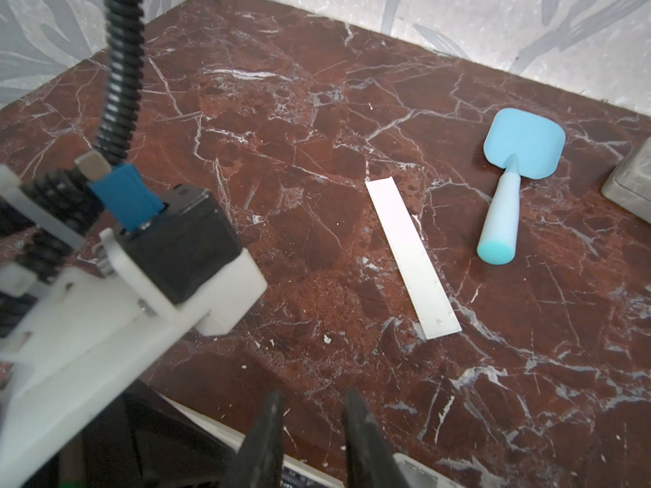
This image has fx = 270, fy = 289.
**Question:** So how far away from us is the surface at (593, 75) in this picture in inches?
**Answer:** About 15.1 inches.

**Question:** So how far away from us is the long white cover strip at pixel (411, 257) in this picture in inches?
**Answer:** About 9.7 inches.

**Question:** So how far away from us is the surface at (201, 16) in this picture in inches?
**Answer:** About 17.5 inches.

